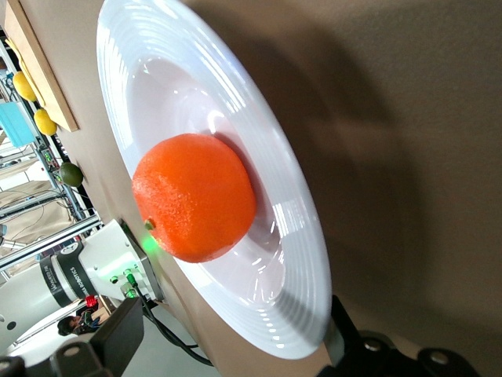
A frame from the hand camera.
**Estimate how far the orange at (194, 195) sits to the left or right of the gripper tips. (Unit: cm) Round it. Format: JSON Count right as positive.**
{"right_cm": -2}

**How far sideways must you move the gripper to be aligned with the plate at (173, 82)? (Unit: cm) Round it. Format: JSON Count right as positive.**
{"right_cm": -3}

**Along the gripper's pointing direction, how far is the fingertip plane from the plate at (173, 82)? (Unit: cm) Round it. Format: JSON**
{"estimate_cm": 2}

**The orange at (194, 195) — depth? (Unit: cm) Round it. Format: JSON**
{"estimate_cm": 15}

